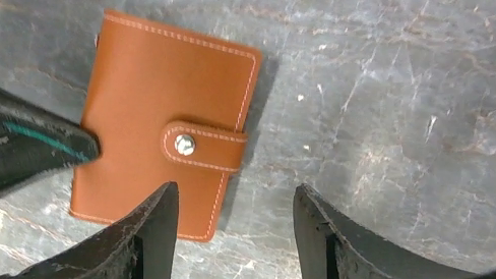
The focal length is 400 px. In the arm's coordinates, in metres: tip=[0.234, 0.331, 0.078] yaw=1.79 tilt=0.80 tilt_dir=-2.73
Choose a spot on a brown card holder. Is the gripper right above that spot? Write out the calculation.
Brown card holder: pixel (171, 89)
Spot straight below the gripper: (259, 166)
Error right in the image ≈ -0.036 m
Error up in the image ≈ 0.040 m
Image right, in the arm's axes = (cos(yaw), sin(yaw)) = (cos(1.79), sin(1.79)) = (-0.217, 0.976)
Image up, in the arm's axes = (-sin(yaw), cos(yaw)) = (-0.976, -0.217)
Move = error right × image right + error up × image up = -0.036 × (-0.217, 0.976) + 0.040 × (-0.976, -0.217) = (-0.031, -0.044) m
New position = tip + move = (0.234, 0.331) + (-0.031, -0.044) = (0.203, 0.287) m
Distance to move = √((-0.031)² + (-0.044)²) = 0.054 m
Lined up (within 0.02 m)? 0.054 ≥ 0.02, so no
